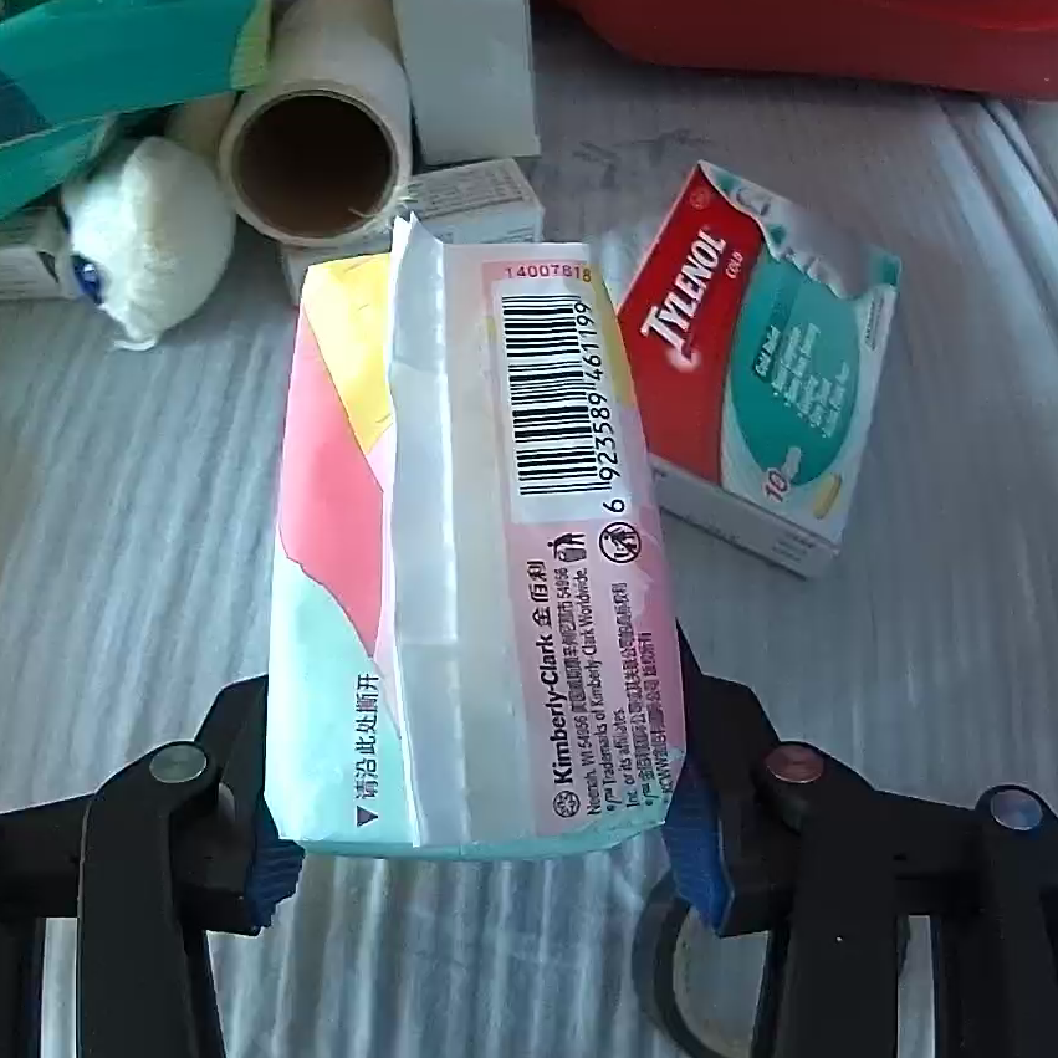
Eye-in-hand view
Operator: Teleop here, how wide is the pastel pink-and-mint tissue packet so I can set the jaws? No need to be exact. Spell it out.
Robot: Four centimetres.
Operator: Need to know the nearer one: the black tape roll or the pastel pink-and-mint tissue packet.
Robot: The pastel pink-and-mint tissue packet.
Operator: Find the distance between the red-and-teal Tylenol box and the camera. No need to be exact. Spell it out.
Robot: Eighteen centimetres.
